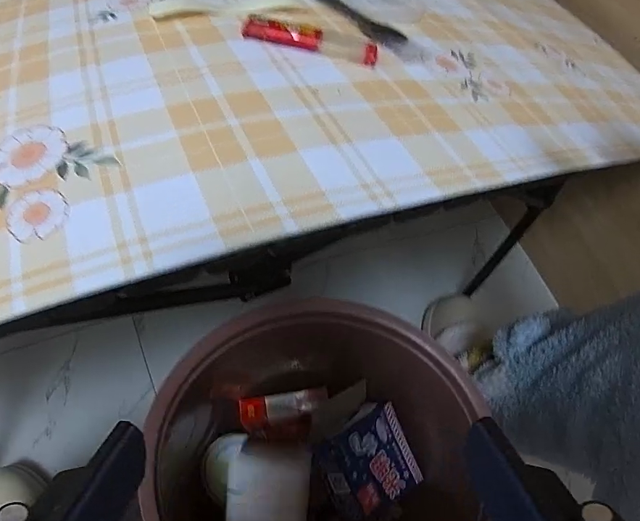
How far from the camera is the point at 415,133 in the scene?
0.231 meters

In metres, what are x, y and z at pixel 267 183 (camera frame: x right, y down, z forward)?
(-0.022, -0.033, 0.186)

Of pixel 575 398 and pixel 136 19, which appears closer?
pixel 136 19

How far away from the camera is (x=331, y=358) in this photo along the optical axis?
1.309ft

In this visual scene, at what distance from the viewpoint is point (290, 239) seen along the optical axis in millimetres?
174

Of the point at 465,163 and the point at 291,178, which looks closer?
the point at 291,178

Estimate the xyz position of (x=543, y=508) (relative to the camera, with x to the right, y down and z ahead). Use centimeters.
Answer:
(4.3, 4.6, 6.7)

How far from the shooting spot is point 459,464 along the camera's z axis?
33.3 cm

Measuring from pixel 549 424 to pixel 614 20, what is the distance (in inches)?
26.46

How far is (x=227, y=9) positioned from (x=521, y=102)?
0.718 feet

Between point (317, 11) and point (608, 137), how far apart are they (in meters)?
0.256

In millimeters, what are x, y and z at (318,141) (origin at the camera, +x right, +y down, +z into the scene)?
(0, -57, 208)

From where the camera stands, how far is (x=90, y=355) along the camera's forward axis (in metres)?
0.599

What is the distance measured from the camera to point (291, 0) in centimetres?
30.1

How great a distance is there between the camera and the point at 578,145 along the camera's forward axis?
0.282 metres

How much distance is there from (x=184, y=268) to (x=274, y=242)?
0.036 metres

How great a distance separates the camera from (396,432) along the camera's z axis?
38.0 cm

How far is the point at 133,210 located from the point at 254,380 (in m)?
0.290

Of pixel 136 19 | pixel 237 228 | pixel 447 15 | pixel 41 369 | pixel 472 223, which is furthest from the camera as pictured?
pixel 472 223

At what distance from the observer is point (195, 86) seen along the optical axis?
0.214 meters

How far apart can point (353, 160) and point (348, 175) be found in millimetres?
12

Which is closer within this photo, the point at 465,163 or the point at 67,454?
the point at 465,163

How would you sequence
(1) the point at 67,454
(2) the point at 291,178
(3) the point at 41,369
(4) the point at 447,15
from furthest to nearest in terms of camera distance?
(3) the point at 41,369 > (1) the point at 67,454 > (4) the point at 447,15 > (2) the point at 291,178
